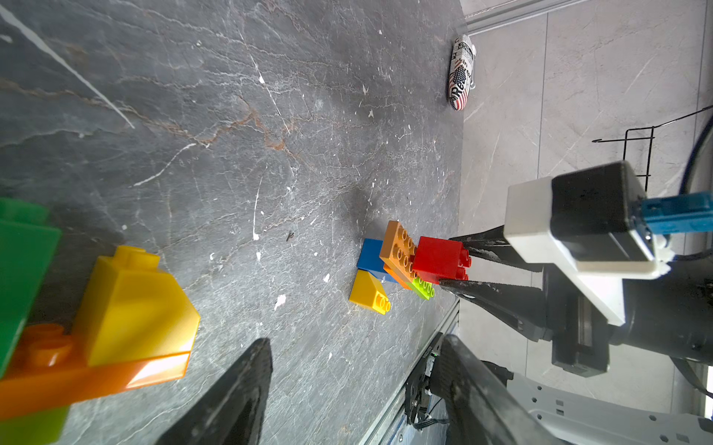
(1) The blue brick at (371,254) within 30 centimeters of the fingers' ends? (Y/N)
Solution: Y
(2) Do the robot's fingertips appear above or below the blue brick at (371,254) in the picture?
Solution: Below
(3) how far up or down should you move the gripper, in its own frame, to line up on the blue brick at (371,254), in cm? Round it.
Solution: Down: 7 centimeters
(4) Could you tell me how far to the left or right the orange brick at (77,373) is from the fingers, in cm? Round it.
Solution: Left: 8 centimeters
